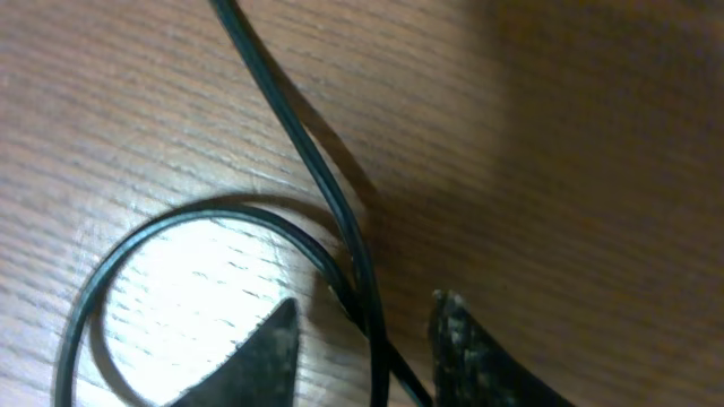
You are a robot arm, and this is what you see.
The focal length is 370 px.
Is the camera more than 40 mm away from the spot at <137, 178>?
1. No
2. Yes
Answer:
2
What's the depth to the spot at <221, 312>?
1. 366 mm
2. 58 mm
3. 108 mm
4. 198 mm
Answer:
3
The spot at <309, 312> — depth?
1. 65 mm
2. 108 mm
3. 39 mm
4. 182 mm
Answer:
2
